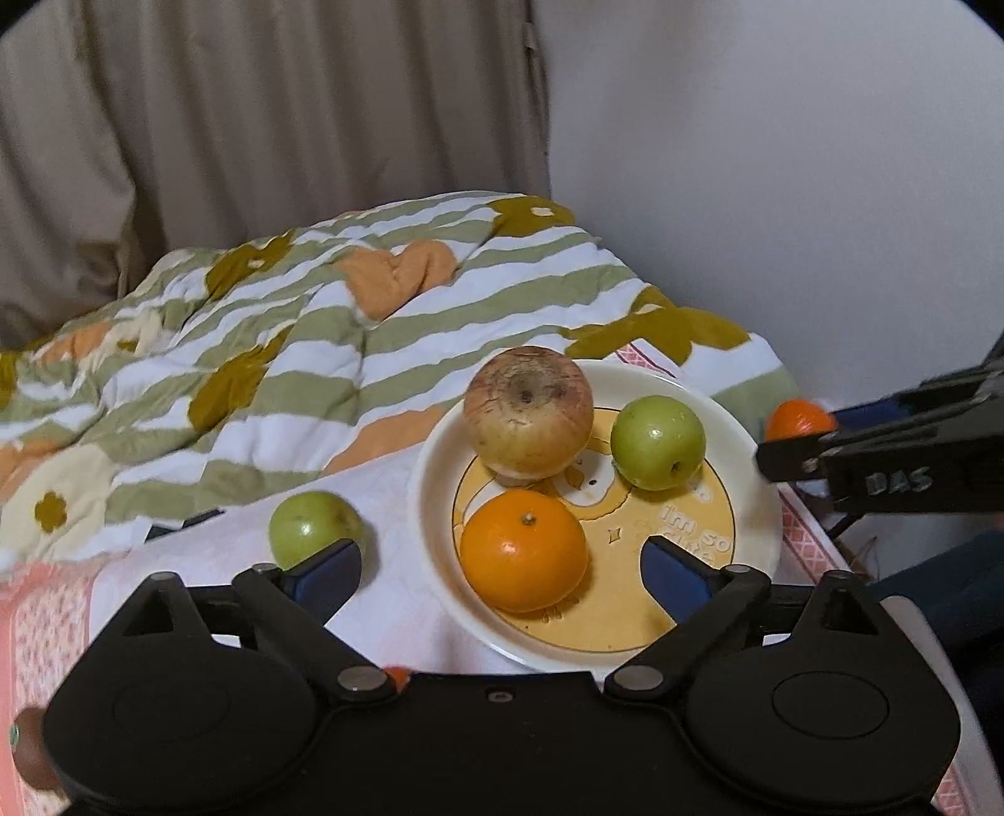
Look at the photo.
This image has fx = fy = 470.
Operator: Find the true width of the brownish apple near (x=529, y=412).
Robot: Around 6.8 centimetres.
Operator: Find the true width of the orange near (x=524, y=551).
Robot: Around 5.7 centimetres.
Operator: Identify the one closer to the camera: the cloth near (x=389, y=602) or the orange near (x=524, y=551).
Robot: The orange.
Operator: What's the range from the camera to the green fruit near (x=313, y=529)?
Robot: Around 21.8 centimetres.
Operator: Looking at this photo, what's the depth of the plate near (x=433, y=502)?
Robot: Around 25.0 centimetres.
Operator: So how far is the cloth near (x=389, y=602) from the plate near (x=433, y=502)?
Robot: Around 6.0 centimetres.
